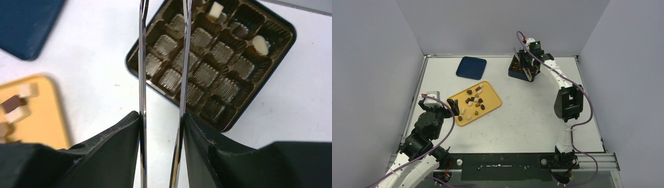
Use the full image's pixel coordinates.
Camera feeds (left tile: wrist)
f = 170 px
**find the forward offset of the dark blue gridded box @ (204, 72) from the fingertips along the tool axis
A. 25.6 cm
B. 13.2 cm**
B.

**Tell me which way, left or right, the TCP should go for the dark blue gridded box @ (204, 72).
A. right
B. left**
A.

